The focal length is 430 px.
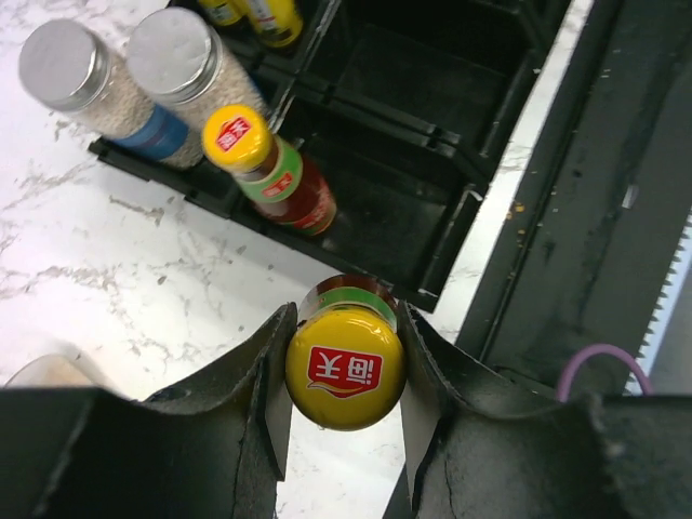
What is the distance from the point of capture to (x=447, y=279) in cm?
35.1

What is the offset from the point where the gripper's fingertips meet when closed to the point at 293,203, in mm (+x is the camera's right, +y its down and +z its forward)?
(-38, -57, 138)

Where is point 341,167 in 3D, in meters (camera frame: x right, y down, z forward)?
(-0.011, -0.089, 0.402)

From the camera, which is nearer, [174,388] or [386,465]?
[174,388]

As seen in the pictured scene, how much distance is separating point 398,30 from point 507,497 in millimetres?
428

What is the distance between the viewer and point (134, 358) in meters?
0.41

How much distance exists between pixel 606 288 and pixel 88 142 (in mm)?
521

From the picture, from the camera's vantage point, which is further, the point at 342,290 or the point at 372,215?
the point at 372,215

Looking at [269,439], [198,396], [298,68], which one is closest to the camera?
[198,396]

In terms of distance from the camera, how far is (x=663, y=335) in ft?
1.17

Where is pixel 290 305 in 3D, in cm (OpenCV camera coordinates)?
(-2.1, 1.5, 14.6)

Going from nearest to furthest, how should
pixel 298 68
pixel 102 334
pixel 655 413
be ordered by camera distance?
pixel 655 413 < pixel 298 68 < pixel 102 334

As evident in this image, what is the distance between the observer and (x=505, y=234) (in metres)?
0.39

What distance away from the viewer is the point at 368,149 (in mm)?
379

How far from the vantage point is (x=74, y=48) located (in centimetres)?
27.0

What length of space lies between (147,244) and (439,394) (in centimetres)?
41.0

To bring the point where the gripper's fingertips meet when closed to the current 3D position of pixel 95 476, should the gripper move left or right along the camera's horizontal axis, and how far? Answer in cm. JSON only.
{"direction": "left", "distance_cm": 2.2}

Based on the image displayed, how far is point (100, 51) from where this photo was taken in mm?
273

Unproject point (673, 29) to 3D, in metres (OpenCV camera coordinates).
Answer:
(0.287, -0.207, 0.376)

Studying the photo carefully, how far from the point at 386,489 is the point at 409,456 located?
0.30 meters

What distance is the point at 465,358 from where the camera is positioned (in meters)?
0.10

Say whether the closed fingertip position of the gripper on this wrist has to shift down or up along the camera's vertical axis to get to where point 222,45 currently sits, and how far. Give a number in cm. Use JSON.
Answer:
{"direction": "up", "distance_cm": 15.9}

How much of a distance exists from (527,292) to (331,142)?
227mm

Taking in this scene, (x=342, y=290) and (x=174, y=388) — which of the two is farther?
(x=342, y=290)

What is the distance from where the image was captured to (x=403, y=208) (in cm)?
39.2

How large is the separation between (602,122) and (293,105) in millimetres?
276

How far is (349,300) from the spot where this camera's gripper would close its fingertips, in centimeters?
1.7
